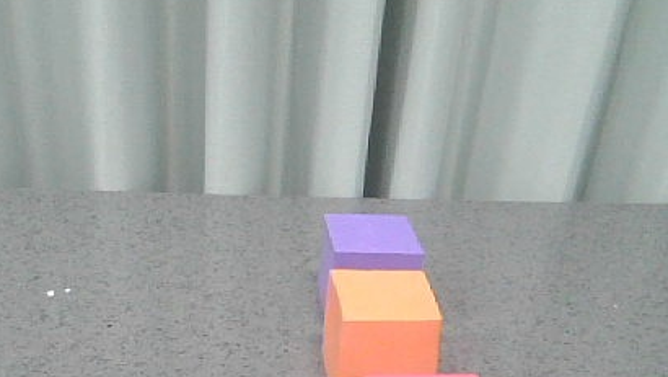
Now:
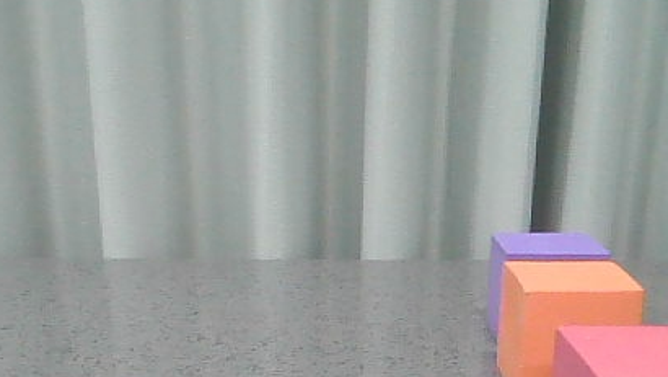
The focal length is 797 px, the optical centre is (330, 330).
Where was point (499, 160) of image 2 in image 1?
[339, 101]
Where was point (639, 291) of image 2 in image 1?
[438, 319]
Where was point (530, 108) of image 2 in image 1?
[369, 54]
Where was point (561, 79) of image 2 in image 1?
[400, 23]
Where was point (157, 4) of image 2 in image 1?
out of view
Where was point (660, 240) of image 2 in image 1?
[482, 177]
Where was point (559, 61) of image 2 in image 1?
[399, 4]
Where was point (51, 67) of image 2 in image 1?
out of view
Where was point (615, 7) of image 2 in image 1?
out of view
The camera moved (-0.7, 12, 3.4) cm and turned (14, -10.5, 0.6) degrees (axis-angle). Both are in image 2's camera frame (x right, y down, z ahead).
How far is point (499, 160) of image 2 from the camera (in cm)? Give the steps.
Match in image 1: (339, 101)
Lens distortion: small
With the camera's turn undone = (339, 101) rotated by (-14, 10.5, -0.6) degrees = (483, 299)
Shift in y = 299 − 160 = 139 px
Pixels from centre = 299 − 330 = -31 px
Depth = (focal length × move down − pixels from centre × move ahead) ÷ shift = (797 × 12 − (-31) × 3.4) ÷ 139 = (9564 − (-105.4)) ÷ 139 = 9669.4 ÷ 139 = 69.6 cm
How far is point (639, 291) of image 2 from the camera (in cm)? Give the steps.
Match in image 1: (438, 319)
Lens distortion: small
With the camera's turn undone = (438, 319) rotated by (-14, 10.5, -0.6) degrees = (599, 520)
Shift in y = 520 − 291 = 229 px
Pixels from centre = 520 − 330 = 190 px
Depth = (focal length × move down − pixels from centre × move ahead) ÷ shift = (797 × 12 − 190 × 3.4) ÷ 229 = (9564 − 646) ÷ 229 = 8918 ÷ 229 = 38.9 cm
